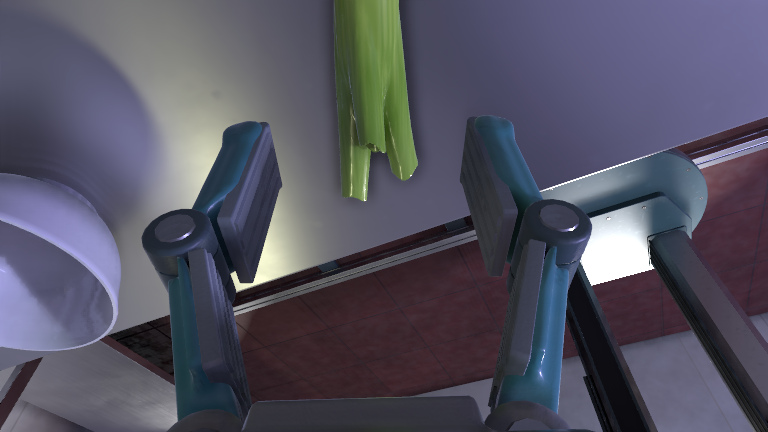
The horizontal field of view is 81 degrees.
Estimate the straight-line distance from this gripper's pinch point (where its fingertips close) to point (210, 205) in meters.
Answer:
0.048

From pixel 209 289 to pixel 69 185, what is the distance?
21.1 centimetres

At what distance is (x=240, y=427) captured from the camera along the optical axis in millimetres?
68

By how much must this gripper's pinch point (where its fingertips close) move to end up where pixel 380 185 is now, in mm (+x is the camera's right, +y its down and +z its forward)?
(2, -4, 114)

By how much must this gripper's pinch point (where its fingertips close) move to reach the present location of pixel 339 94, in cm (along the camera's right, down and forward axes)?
(-1.5, -4.0, 6.1)

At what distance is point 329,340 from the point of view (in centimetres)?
181.0

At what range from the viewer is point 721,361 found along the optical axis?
33.82 inches

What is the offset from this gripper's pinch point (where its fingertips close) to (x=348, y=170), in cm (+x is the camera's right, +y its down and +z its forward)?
(-1.4, -1.0, 9.0)

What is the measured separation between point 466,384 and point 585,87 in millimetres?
2049

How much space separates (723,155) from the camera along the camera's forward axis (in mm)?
1183

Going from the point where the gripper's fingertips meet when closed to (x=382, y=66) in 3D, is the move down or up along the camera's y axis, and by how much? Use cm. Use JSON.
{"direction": "up", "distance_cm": 4.8}

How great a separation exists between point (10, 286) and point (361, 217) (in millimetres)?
208

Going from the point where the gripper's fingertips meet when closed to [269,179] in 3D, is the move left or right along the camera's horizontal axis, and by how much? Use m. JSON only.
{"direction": "left", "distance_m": 0.031}

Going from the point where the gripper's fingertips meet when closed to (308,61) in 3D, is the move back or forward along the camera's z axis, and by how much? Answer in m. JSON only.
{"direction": "forward", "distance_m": 0.065}

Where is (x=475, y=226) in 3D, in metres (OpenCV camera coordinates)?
(0.027, 0.003, 0.130)

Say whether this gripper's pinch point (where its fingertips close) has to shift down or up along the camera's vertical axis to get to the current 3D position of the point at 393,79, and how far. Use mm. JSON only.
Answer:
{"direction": "up", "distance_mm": 45}

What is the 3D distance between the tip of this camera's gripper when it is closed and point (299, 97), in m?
0.095

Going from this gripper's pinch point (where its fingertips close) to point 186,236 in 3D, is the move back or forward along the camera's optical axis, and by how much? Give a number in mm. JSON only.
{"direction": "back", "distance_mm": 38}

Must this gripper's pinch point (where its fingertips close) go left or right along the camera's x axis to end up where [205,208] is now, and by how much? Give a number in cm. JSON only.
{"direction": "left", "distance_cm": 3.8}

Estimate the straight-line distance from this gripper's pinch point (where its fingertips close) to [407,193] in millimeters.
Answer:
120
